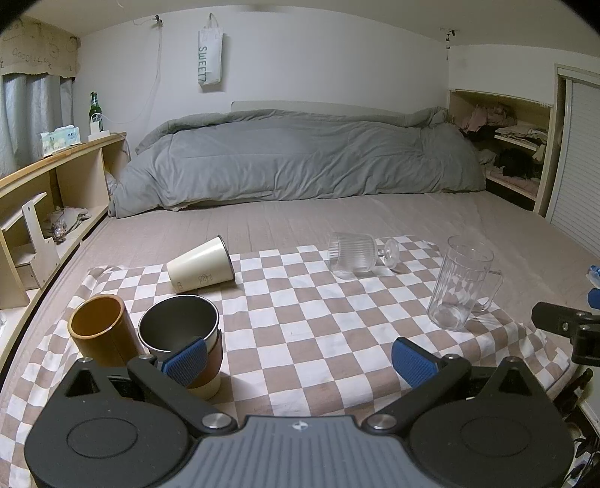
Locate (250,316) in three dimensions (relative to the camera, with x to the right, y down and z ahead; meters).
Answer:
(-0.075, 0.067, 0.420)

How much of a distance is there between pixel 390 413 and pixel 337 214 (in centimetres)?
97.5

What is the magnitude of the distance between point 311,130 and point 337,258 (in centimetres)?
97.3

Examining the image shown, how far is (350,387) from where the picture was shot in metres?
0.32

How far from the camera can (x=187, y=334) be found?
291 millimetres

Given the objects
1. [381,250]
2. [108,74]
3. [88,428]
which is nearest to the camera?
[88,428]

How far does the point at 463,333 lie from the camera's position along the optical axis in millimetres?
384

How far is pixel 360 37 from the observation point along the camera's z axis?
1.14 metres

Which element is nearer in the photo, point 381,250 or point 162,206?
point 381,250

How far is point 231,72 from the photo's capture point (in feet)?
3.68

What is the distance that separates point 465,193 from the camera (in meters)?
1.28

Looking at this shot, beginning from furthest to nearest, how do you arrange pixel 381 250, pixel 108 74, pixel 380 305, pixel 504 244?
pixel 108 74
pixel 504 244
pixel 381 250
pixel 380 305

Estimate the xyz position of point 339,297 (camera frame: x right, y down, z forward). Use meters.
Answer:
(0.066, 0.042, 0.463)

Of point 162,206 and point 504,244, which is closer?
point 504,244

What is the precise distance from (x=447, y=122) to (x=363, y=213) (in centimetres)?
113.4

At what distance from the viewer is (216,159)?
101.1 centimetres

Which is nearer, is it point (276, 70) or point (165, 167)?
point (165, 167)

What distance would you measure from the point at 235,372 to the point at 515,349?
0.48 m

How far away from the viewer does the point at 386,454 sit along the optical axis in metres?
0.05

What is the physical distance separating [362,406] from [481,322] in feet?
0.88

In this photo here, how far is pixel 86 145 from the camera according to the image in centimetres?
73.7

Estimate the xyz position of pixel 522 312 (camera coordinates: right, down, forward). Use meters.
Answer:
(0.546, 0.098, 0.521)

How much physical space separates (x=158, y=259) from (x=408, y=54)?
1771 mm
